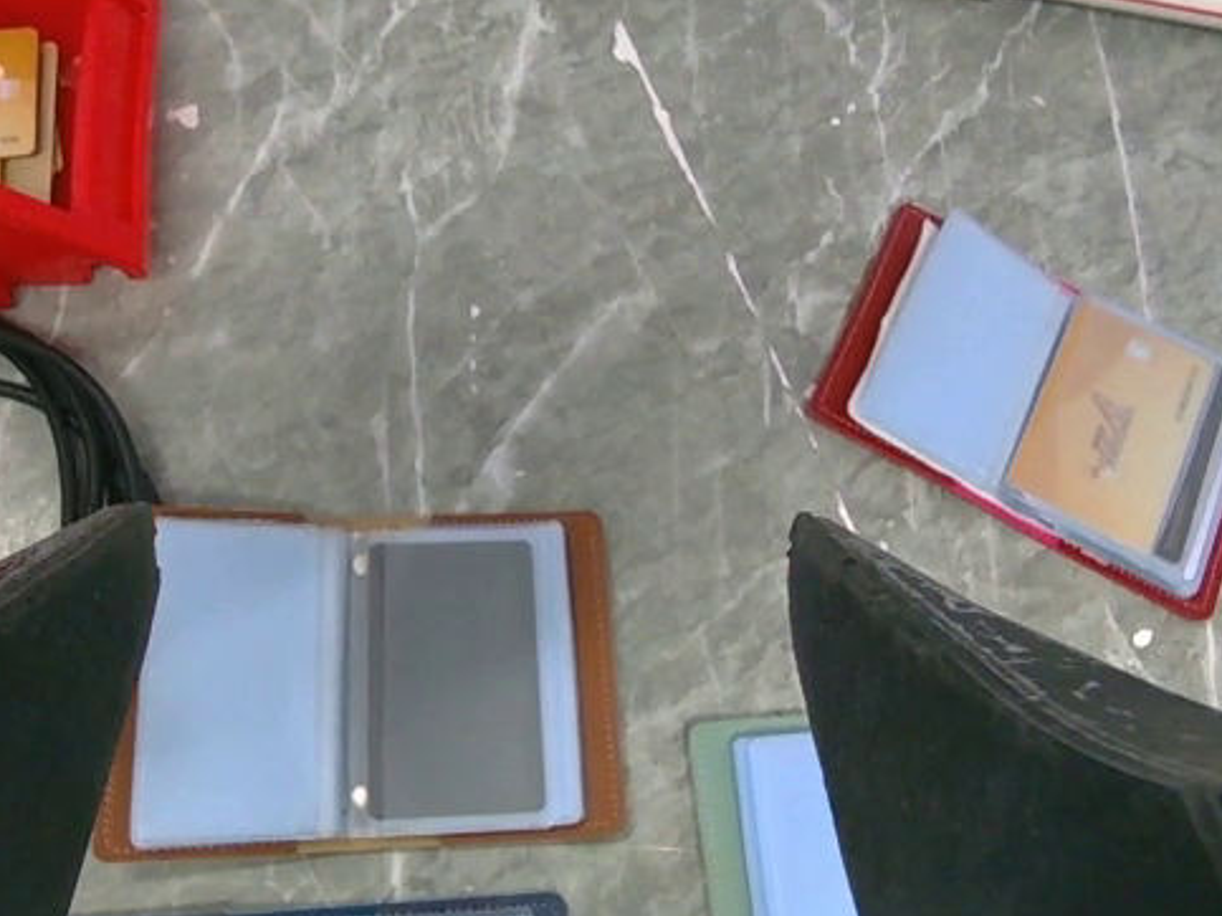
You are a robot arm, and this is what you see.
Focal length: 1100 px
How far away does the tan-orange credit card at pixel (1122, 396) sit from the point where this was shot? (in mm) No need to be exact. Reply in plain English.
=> That's 399 millimeters.
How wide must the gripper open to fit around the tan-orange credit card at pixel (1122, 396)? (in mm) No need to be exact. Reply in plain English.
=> Somewhere near 56 millimeters.
